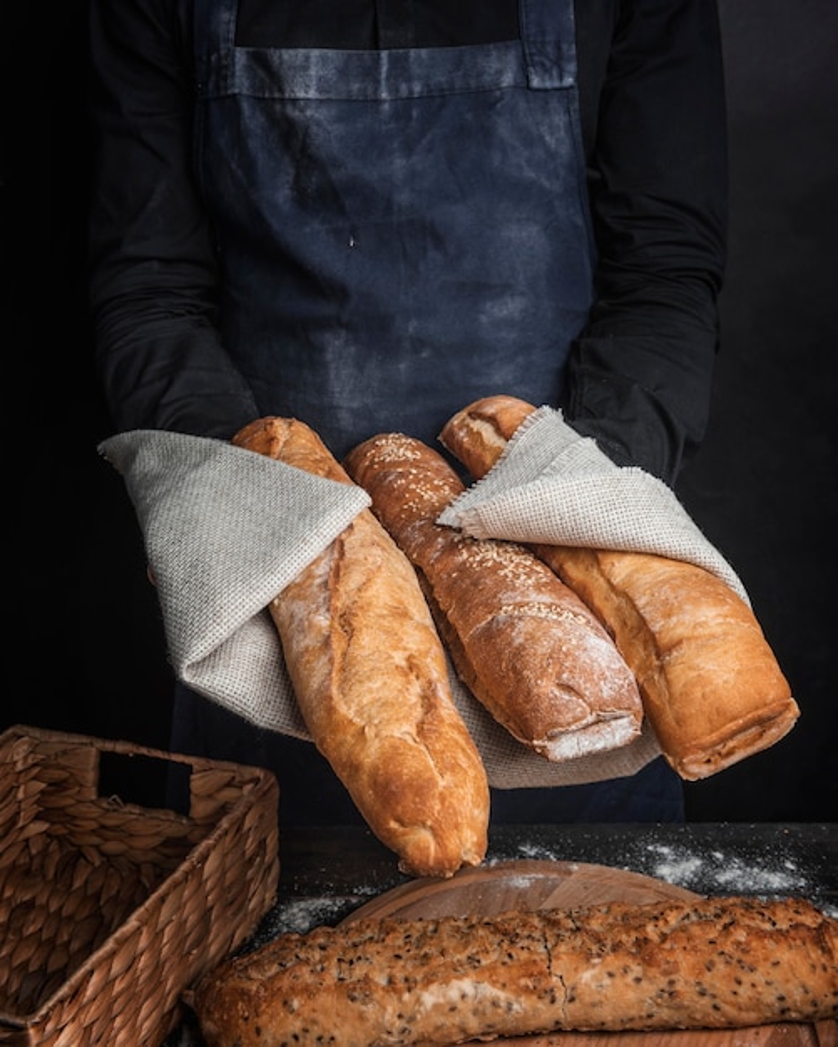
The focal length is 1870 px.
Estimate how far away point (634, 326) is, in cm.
168.4
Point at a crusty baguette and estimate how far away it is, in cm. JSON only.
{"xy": [378, 679], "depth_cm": 127.0}
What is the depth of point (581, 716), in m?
1.250
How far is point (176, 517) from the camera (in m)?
1.339
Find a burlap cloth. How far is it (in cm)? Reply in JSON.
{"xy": [295, 517], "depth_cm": 134.0}
